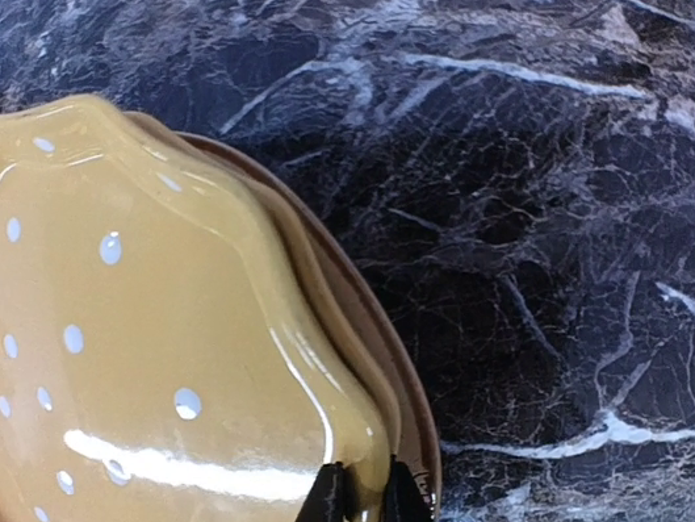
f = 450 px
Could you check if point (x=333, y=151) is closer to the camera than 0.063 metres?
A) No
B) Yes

A) No

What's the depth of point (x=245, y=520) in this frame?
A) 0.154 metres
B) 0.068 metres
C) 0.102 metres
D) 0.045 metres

C) 0.102 metres

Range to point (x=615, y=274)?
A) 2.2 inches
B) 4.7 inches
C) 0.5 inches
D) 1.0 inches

B) 4.7 inches

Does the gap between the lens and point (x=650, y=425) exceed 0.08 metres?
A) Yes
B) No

A) Yes

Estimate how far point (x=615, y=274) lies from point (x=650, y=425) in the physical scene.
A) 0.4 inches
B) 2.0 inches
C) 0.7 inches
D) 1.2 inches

B) 2.0 inches

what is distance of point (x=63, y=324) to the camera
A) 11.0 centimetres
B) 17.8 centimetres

A) 11.0 centimetres

